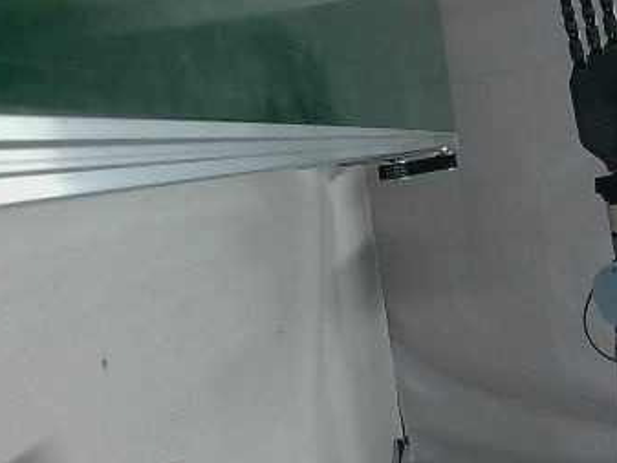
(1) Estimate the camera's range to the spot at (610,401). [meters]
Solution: 1.451 meters
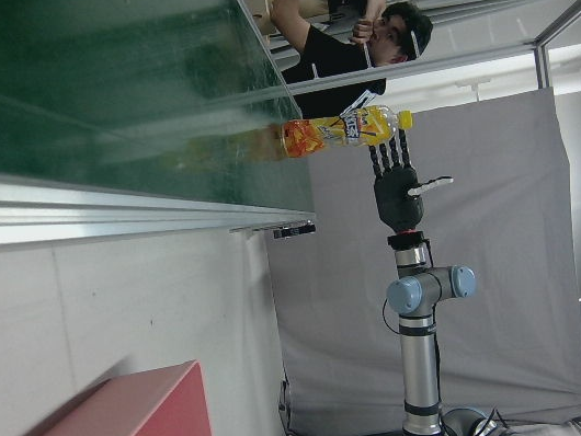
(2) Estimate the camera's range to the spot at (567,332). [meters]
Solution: 1.550 meters
